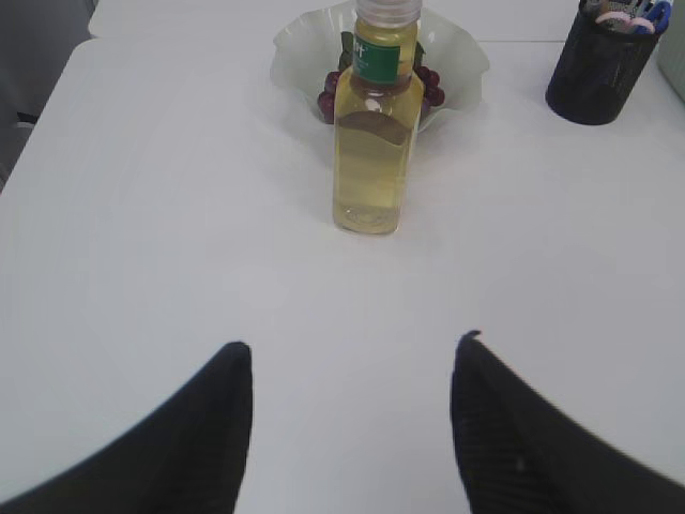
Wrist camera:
### How far is the bottle near (374, 139) beyond where the jaws currently end, along the gripper axis? (Unit: mm) Leave out the unit.
268

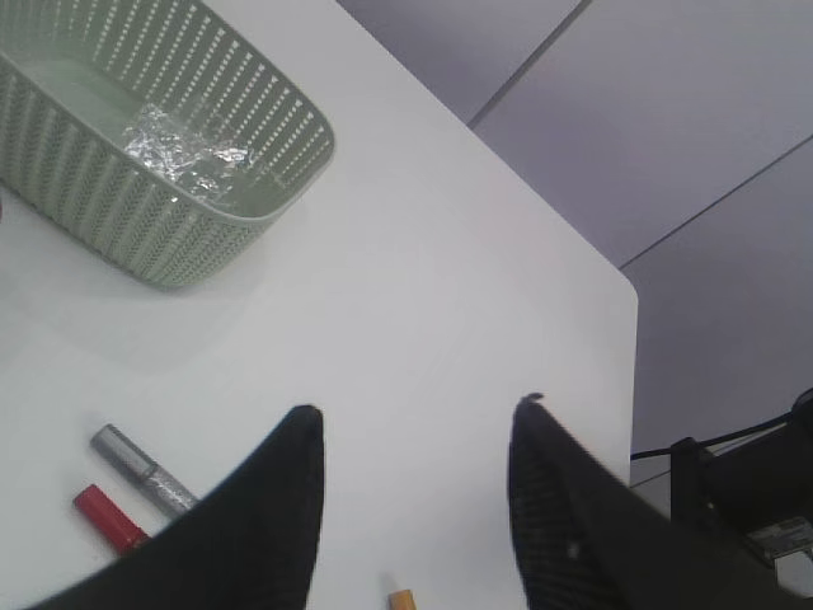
### How far is the green basket near (216, 242) beyond where the jaws currently end, along the gripper axis? (Unit: mm) Leave out the unit.
221

